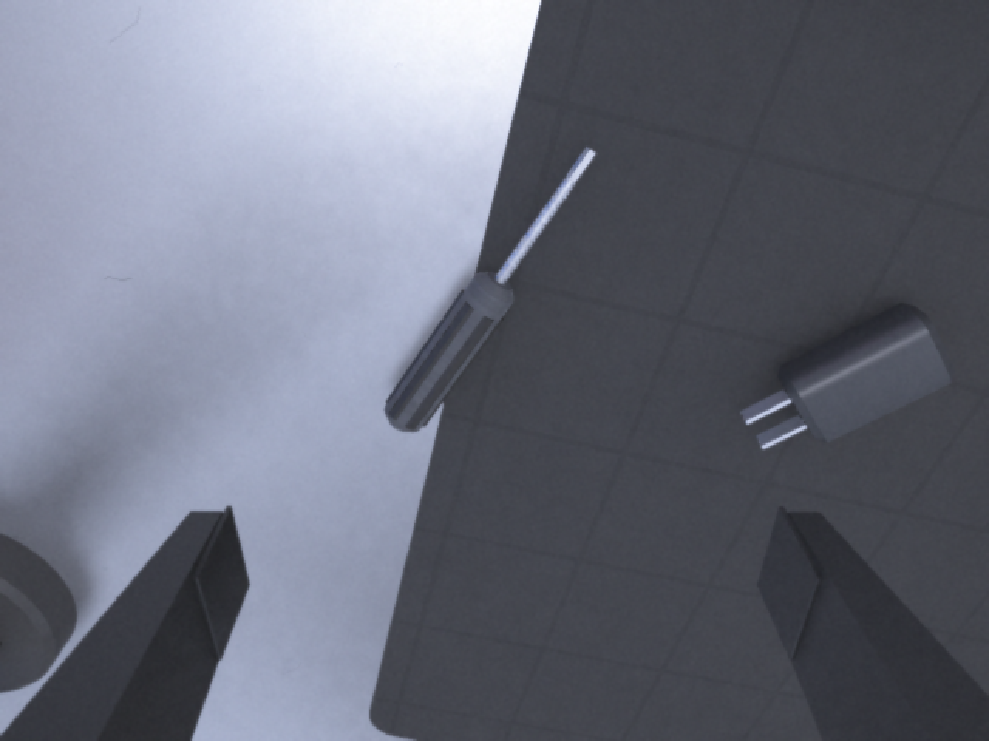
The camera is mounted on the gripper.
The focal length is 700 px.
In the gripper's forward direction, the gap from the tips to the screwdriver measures 0.115 m.
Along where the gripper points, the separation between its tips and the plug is 0.107 m.
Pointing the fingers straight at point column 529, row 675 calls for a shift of 0.016 m right and 0.208 m down.
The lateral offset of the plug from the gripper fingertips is 0.115 m right.
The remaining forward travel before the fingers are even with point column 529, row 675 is 0.128 m.
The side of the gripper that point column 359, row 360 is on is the left.
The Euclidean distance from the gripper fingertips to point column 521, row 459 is 0.153 m.
